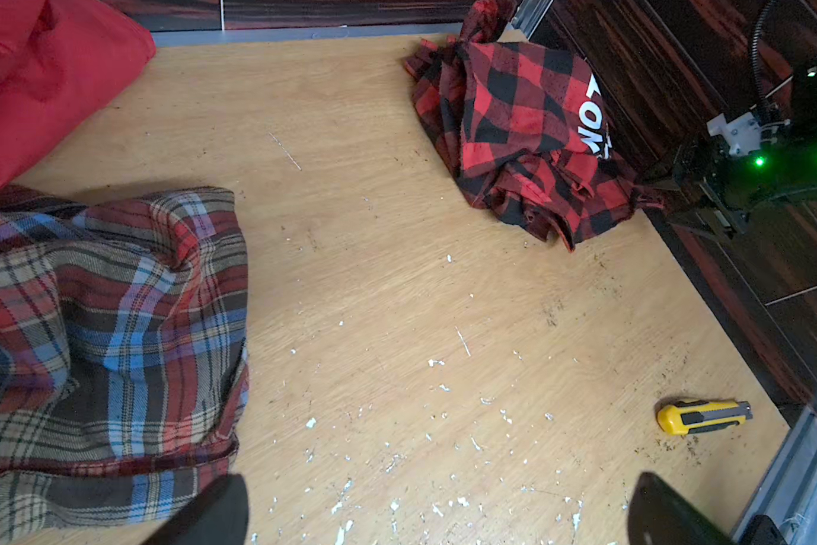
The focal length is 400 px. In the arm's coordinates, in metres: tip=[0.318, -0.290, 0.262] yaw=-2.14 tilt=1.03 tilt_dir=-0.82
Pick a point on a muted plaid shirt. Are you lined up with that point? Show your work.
Muted plaid shirt: pixel (44, 327)
Going straight down, the gripper lands at: (294, 507)
Error right in the picture ≈ -0.141 m
Error up in the picture ≈ 0.072 m
Picture right, in the arm's axes = (cos(yaw), sin(yaw)) = (cos(-2.14), sin(-2.14)) = (-0.539, -0.842)
Picture up, in the arm's axes = (-sin(yaw), cos(yaw)) = (0.842, -0.539)
Move = error right * picture right + error up * picture up = -0.141 * (-0.539, -0.842) + 0.072 * (0.842, -0.539) = (0.137, 0.080) m
Goal = tip + move = (0.318, -0.290) + (0.137, 0.080) = (0.455, -0.210) m
Distance to move = sqrt(0.137^2 + 0.080^2) = 0.159 m
Lined up (within 0.02 m)? 0.159 >= 0.02, so no
